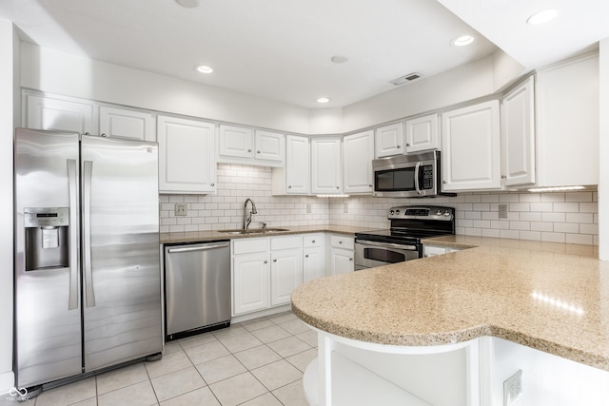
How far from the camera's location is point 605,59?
170 cm

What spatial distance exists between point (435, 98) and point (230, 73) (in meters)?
1.97

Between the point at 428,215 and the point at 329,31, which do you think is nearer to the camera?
the point at 329,31

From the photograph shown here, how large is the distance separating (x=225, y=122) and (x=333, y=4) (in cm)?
177

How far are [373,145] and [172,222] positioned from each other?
2.37 metres

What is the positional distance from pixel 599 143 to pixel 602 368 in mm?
1695

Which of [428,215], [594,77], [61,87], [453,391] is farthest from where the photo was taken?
[428,215]

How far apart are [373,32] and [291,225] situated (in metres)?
2.54

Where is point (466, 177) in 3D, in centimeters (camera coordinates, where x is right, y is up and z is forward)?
(143, 23, 269)

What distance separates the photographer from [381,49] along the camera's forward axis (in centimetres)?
245

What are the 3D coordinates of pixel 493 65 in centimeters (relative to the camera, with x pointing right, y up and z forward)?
(155, 113, 249)

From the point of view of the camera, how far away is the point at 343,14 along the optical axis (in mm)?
1993

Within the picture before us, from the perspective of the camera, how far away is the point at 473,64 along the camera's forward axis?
8.68 feet

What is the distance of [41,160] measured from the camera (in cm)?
196

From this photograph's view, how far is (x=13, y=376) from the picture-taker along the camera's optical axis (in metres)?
1.97

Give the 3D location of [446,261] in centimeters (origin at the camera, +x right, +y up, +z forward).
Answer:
(80, -33, 172)

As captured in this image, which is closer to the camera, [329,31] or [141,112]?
[329,31]

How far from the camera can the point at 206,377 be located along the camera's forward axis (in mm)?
2162

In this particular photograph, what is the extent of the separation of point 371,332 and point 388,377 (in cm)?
48

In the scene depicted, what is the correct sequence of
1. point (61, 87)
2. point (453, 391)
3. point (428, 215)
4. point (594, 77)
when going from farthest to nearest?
point (428, 215), point (61, 87), point (594, 77), point (453, 391)

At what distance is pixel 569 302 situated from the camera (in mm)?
1005

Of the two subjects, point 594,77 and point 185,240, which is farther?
point 185,240

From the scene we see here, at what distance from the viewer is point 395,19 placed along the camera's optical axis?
2037mm
